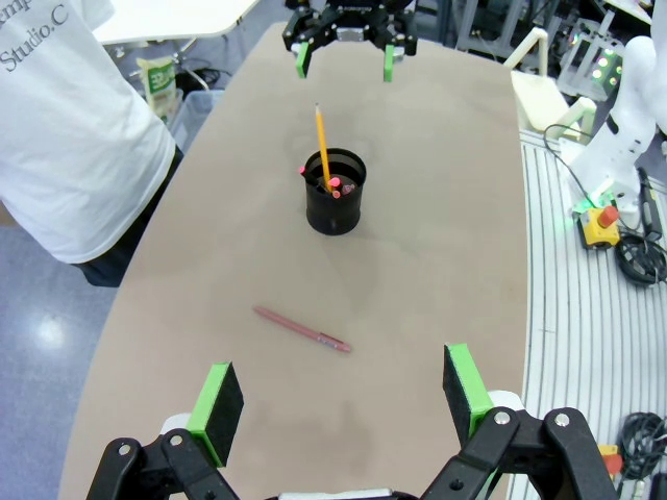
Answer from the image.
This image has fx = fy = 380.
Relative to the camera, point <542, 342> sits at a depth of 63 cm.
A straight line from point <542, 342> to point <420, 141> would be 44 cm long.
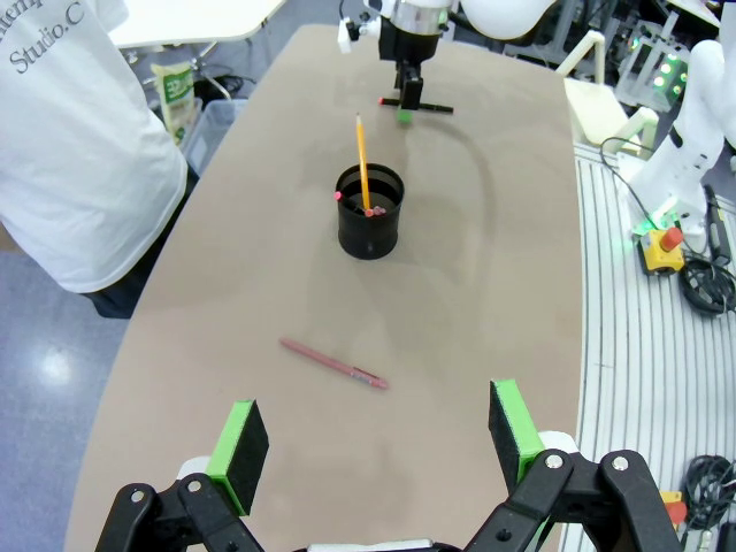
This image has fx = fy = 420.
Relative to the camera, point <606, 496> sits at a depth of 8 cm.
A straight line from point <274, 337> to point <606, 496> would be 46 cm long.
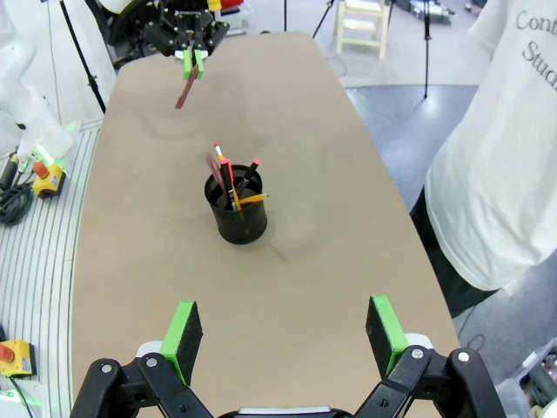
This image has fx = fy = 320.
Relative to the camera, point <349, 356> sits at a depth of 40 cm.
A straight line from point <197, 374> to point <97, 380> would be 36 cm long.
